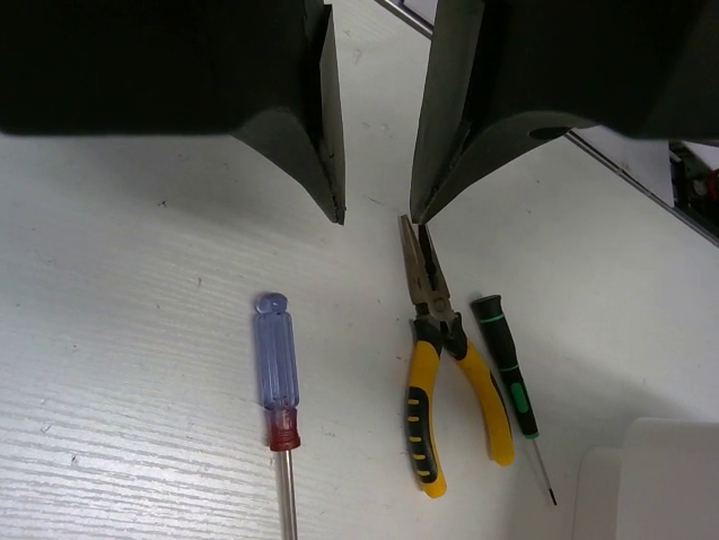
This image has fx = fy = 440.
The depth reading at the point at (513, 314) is 319 mm.
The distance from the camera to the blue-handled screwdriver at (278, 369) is 210 mm.
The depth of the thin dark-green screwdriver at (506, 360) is 291 mm.
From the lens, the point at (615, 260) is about 408 mm away.
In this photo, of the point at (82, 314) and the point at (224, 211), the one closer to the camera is the point at (82, 314).
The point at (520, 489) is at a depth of 286 mm.
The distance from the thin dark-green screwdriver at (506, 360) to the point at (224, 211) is 199 mm.
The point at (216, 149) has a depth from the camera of 230 mm.
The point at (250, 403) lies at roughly 211 mm from the camera.
